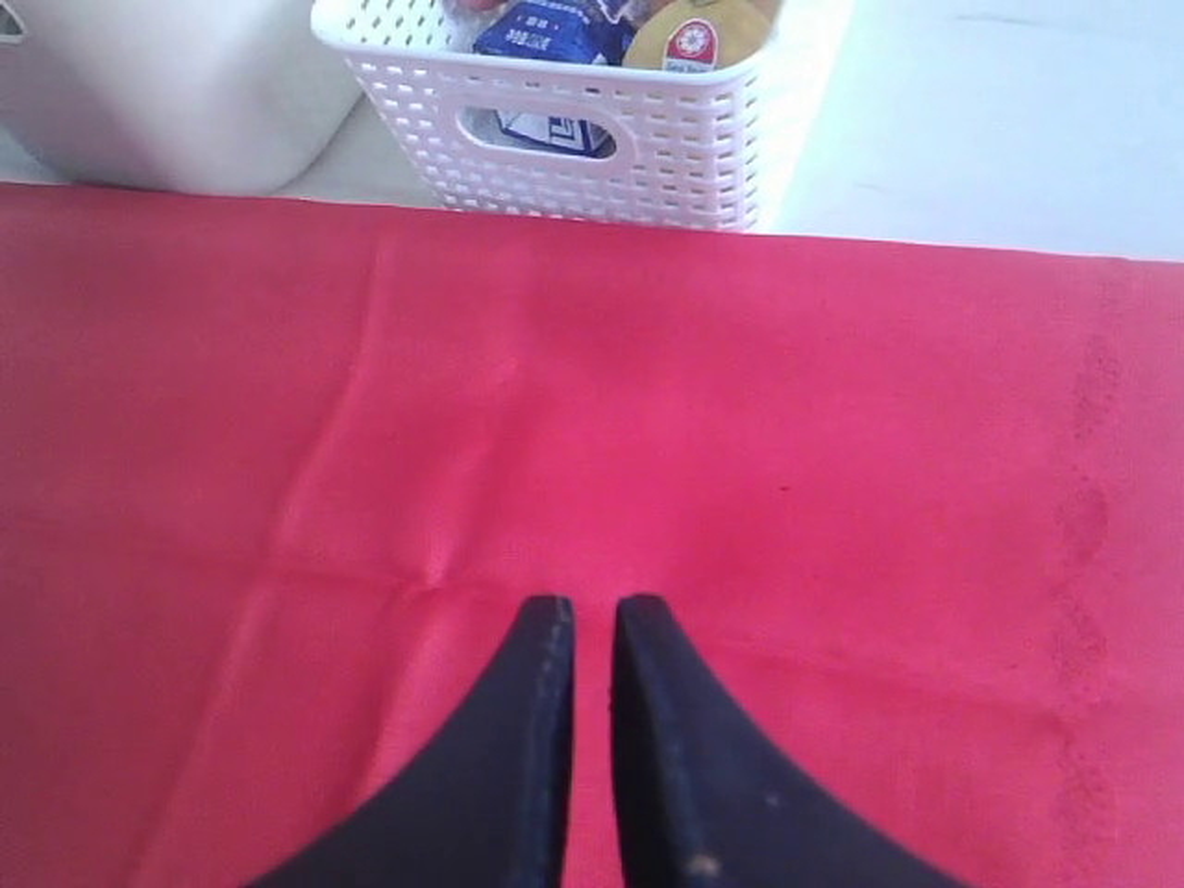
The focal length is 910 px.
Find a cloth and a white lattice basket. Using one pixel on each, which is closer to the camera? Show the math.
Cloth: at (309, 435), depth ≈ 30.7 cm
White lattice basket: at (709, 143), depth ≈ 25.8 cm
Compare the depths: 25.8 < 30.7
Closer to the camera: white lattice basket
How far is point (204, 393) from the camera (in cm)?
32.5
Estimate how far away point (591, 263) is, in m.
0.31
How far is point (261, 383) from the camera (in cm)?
32.2
